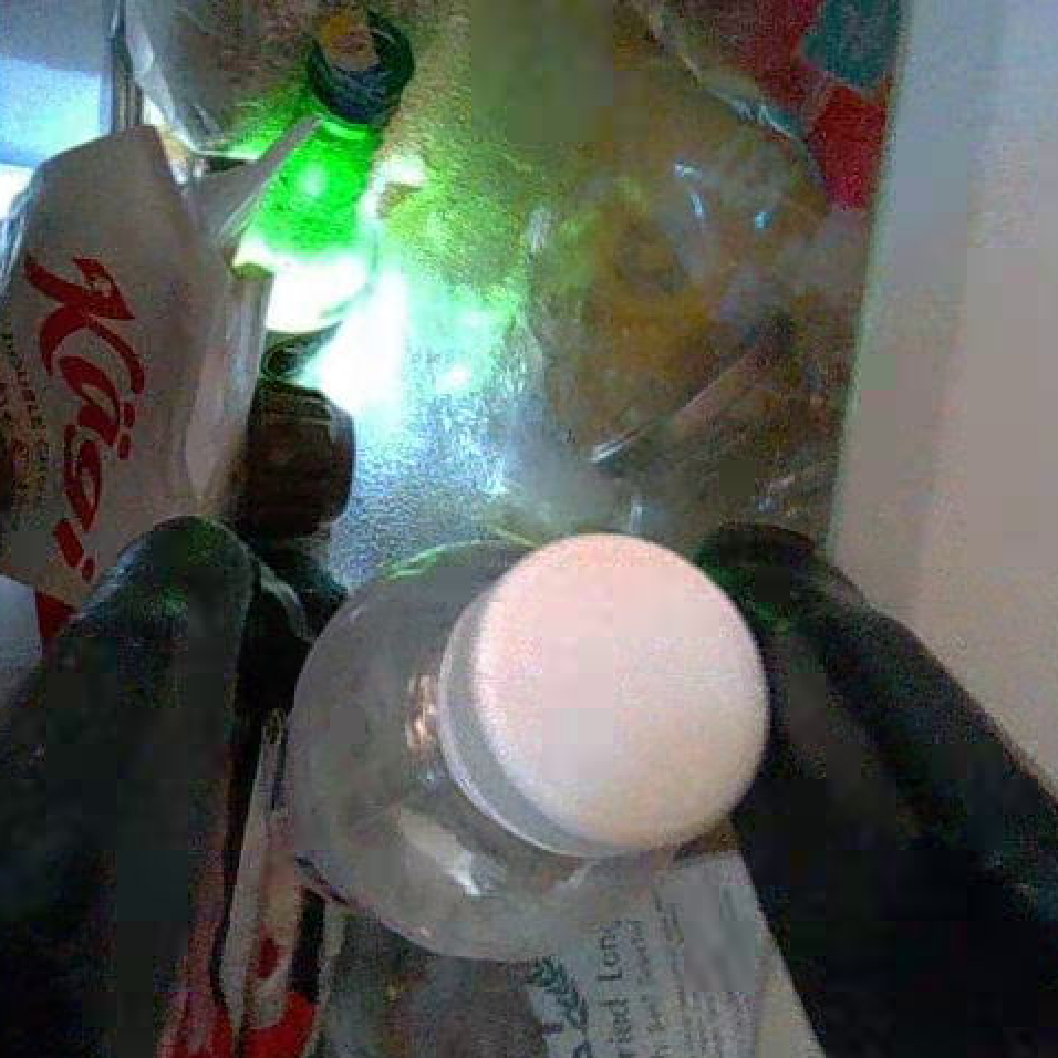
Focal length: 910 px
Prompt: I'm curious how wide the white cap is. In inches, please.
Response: about 1.1 inches

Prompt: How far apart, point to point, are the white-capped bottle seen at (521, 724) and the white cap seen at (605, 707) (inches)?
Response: about 0.3 inches

